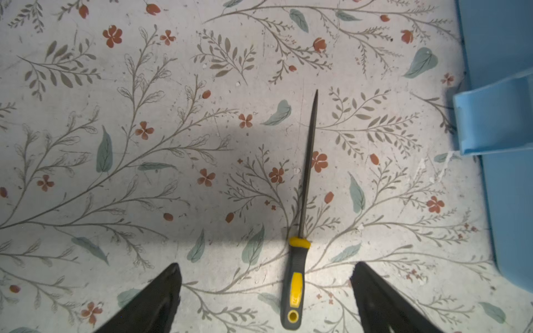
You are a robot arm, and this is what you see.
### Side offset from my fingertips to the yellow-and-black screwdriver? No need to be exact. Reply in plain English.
To be in line with the yellow-and-black screwdriver, the fingertips should slide 2 cm to the right.

